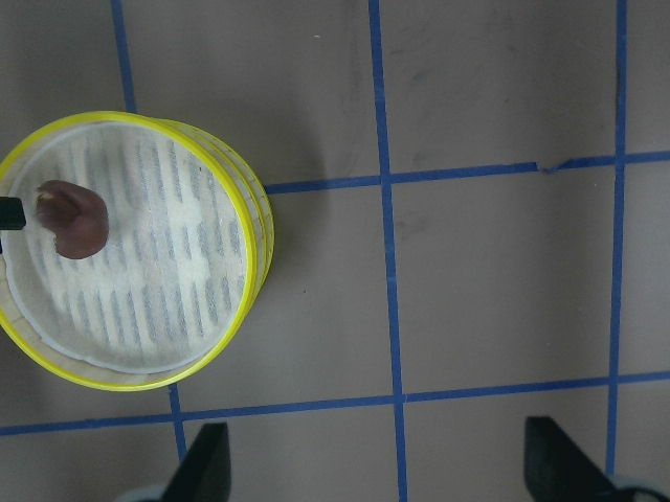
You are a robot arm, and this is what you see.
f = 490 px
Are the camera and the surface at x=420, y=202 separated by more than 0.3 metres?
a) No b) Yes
b
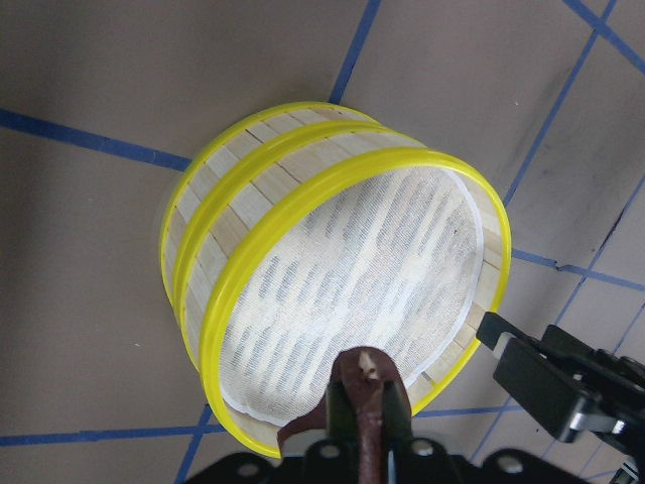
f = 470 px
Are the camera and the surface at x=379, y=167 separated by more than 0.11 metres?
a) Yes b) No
a
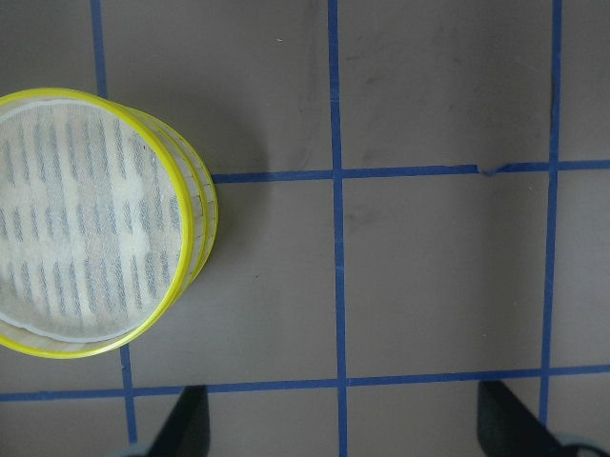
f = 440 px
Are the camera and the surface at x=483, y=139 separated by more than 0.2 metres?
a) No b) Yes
b
